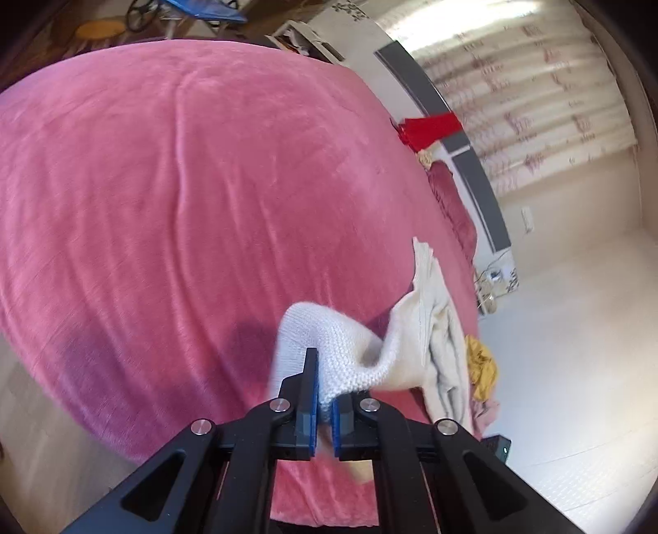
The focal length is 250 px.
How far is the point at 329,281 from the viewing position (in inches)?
13.30

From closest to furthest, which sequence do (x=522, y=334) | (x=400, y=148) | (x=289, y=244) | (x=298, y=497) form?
(x=298, y=497)
(x=289, y=244)
(x=400, y=148)
(x=522, y=334)

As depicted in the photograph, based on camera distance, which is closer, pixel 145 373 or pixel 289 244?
pixel 145 373

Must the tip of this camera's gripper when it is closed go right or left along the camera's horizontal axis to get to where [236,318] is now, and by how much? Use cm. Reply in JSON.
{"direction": "left", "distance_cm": 8.3}

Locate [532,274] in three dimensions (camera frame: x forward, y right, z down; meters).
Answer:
(1.897, 2.105, -0.098)

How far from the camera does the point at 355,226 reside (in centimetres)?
43.8

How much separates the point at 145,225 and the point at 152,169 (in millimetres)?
68

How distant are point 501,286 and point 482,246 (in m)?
0.49

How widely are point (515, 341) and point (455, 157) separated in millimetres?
1577

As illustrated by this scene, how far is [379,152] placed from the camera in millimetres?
760

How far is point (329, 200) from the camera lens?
40.2 cm

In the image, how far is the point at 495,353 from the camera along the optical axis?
1.73 m

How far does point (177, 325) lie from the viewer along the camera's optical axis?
18.6cm

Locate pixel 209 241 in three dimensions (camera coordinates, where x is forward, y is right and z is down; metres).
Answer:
(0.231, -0.114, -0.042)

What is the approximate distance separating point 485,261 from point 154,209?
237.2 cm

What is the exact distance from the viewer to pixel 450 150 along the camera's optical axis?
1498 millimetres

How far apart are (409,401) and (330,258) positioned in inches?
11.81

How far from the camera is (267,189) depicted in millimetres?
303

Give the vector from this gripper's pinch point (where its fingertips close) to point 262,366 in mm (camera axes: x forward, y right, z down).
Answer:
(103, -60, 46)

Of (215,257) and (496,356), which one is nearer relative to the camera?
(215,257)

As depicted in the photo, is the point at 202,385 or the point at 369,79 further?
the point at 369,79

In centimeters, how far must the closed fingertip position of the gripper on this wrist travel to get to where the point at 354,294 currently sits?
24.7

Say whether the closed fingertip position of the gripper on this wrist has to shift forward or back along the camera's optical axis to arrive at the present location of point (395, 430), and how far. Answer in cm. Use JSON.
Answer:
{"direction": "back", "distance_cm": 6.5}

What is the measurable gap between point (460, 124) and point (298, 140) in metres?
1.64

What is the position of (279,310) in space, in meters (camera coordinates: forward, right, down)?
(0.269, -0.048, 0.029)

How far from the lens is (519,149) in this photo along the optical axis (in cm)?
125.8

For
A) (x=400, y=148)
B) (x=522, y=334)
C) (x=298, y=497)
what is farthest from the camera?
(x=522, y=334)
